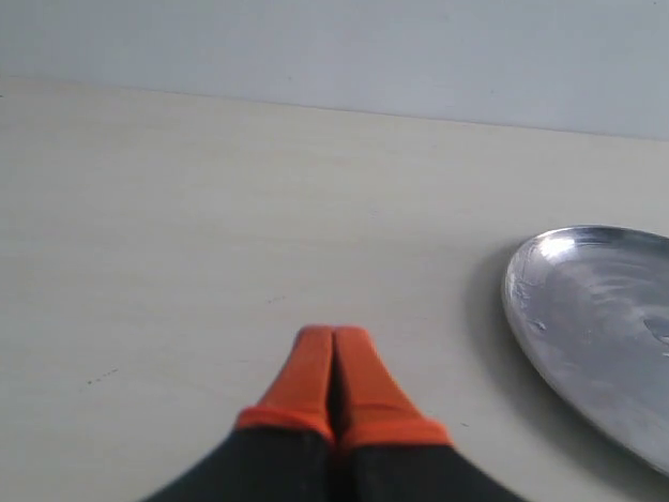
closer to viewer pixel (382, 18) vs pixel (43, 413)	pixel (43, 413)
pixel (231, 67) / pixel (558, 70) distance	39.0cm
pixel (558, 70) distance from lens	63.2cm
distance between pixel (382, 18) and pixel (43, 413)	50.7cm
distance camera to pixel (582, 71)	63.4cm
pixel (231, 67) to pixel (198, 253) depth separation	21.3cm
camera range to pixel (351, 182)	51.3cm
